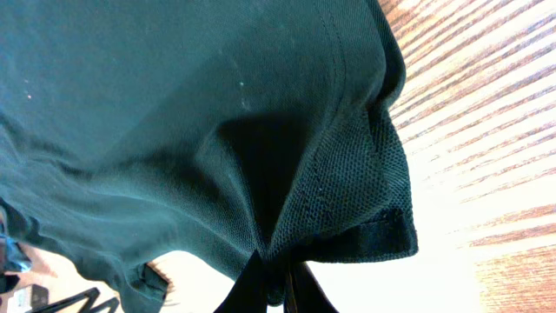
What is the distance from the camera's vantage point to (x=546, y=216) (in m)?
0.141

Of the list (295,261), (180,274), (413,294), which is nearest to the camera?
(295,261)

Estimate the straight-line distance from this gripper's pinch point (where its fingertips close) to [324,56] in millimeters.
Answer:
96

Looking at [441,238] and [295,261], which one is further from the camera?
[441,238]

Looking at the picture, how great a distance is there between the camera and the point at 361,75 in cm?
13.0

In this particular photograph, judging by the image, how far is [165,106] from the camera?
0.200 m

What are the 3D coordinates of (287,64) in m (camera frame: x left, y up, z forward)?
(-0.006, 0.048, 0.148)

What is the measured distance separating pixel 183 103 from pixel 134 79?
44 millimetres

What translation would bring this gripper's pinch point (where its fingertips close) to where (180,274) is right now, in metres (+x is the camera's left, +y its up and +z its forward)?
(0.112, -0.105, 0.236)

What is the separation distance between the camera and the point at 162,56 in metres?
0.180

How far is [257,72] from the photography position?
157mm

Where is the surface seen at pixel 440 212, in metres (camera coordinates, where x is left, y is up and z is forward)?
(-0.096, -0.033, 0.162)

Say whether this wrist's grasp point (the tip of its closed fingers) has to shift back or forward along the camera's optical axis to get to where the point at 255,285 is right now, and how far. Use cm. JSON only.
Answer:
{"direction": "back", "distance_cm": 3.0}

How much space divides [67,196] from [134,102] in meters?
0.208

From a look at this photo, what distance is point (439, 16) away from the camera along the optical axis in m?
0.117

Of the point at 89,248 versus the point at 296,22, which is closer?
the point at 296,22

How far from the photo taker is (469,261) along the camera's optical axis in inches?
6.75

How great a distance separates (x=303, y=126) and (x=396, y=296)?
0.156 meters

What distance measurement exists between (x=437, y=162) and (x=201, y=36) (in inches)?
5.79

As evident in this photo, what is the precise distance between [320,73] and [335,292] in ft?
0.615

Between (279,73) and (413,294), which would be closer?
(279,73)

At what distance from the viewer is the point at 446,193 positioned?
15.5 cm

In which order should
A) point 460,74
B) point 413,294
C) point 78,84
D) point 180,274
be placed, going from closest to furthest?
point 460,74
point 413,294
point 78,84
point 180,274

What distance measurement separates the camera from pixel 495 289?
0.175 meters

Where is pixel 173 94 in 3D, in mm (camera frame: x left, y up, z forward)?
(70, 42, 192)

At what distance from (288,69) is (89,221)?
0.334 m

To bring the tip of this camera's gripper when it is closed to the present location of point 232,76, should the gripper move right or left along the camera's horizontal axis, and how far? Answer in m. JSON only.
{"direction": "left", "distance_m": 0.025}
